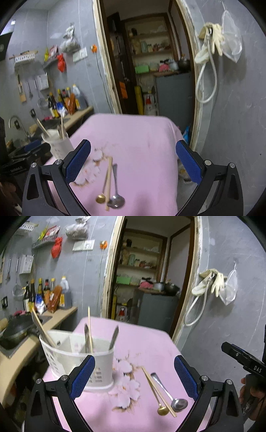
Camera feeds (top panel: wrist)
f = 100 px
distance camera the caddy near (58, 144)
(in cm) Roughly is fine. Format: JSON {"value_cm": 24}
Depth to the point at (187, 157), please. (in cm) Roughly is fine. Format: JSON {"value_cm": 8}
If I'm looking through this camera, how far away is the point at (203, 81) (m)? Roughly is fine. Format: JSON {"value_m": 0.60}
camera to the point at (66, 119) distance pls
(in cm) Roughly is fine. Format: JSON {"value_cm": 76}
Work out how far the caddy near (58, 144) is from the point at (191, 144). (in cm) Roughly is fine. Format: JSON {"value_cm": 112}
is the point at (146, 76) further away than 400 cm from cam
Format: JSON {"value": false}
